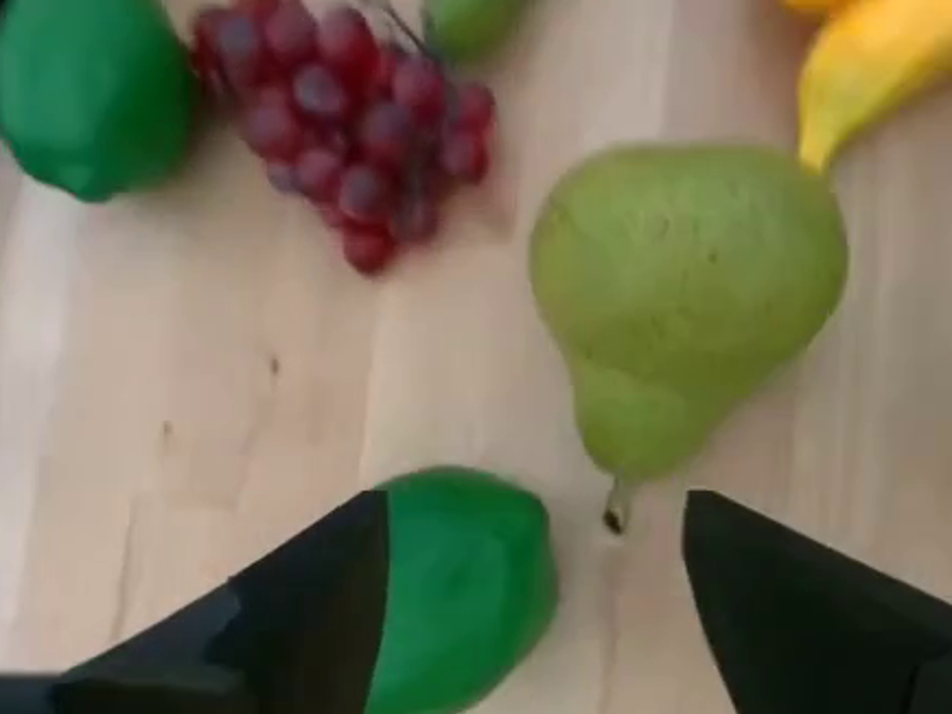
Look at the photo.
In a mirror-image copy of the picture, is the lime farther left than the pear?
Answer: no
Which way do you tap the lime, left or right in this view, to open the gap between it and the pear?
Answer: left
